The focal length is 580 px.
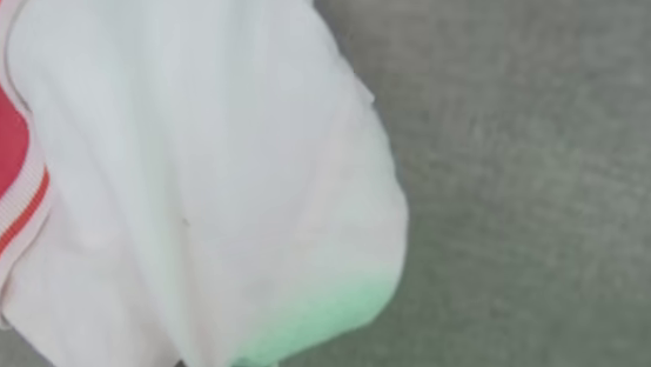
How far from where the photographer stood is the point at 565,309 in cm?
14.9

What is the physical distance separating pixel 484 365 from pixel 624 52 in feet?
0.261

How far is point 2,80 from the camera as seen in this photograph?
0.391ft

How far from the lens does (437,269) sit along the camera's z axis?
0.153 meters

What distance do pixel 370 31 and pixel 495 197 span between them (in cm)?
5.2

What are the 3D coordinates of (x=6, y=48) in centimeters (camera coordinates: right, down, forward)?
(-6.6, -2.9, 11.6)

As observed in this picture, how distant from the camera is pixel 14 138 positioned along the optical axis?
136 mm

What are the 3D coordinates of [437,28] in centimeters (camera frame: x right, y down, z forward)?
(2.7, -3.7, 16.0)

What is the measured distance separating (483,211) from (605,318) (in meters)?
0.037

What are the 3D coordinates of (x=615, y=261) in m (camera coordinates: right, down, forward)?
(0.066, 0.019, 0.150)

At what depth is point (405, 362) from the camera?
0.151 meters

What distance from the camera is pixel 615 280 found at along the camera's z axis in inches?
5.88

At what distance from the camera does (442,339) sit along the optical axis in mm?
151

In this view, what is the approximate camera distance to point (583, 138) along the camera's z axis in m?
0.154

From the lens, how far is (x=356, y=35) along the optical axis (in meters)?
0.162
